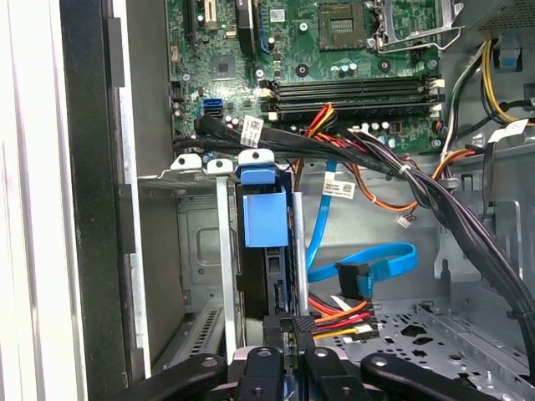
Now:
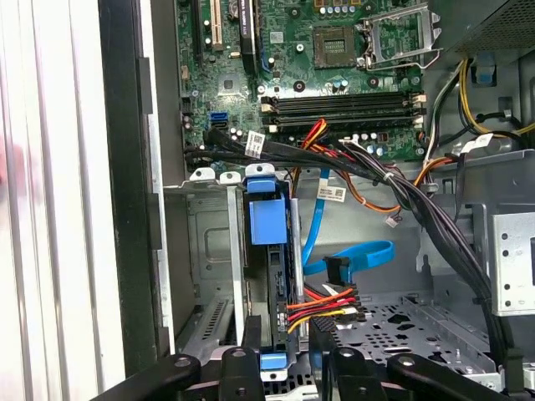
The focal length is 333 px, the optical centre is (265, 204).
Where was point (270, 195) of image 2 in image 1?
[268, 188]
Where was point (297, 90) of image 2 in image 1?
[299, 75]
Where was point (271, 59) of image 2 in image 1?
[271, 39]
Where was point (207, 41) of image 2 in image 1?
[200, 18]
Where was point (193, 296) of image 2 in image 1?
[183, 304]
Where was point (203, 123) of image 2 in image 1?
[195, 110]
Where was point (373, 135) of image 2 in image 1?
[384, 125]
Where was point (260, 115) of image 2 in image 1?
[258, 102]
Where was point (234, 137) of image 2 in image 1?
[229, 125]
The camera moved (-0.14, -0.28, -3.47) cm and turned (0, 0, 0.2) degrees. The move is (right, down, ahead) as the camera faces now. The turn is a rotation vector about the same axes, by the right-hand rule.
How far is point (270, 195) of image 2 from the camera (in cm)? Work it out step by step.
Same point in image 1: (268, 188)
Lens distortion: small
With the camera's turn undone = (268, 188) rotated by (0, 0, -0.2) degrees = (268, 188)
Shift in y = 188 - 195 = -7 px, too small to triangulate
Depth by eye ≈ 20.4 cm
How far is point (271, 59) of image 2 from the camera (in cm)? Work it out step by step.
Same point in image 1: (271, 39)
Lens distortion: small
With the camera's turn undone = (271, 39) rotated by (0, 0, -0.2) degrees = (270, 39)
Shift in y = 39 - 59 = -20 px
Pixels from centre = 39 - 204 = -165 px
Depth = (focal length × move down - pixels from centre × move ahead) / shift = (333 × (-0.28) - (-165) × (-3.47)) / (-20) = (-93.24 - 572.55) / (-20) = -665.79 / (-20) = 33.3 cm
